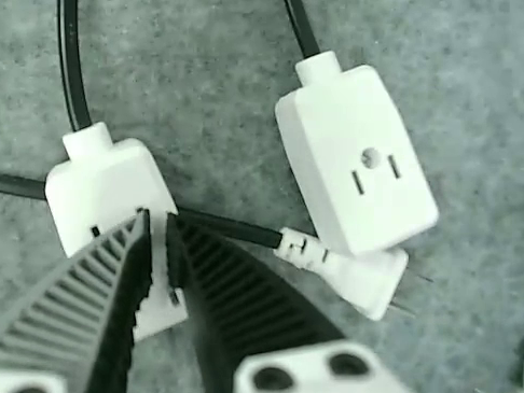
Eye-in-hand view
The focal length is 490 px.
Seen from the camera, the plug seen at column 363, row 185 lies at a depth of five inches.
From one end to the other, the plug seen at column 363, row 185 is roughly two inches.
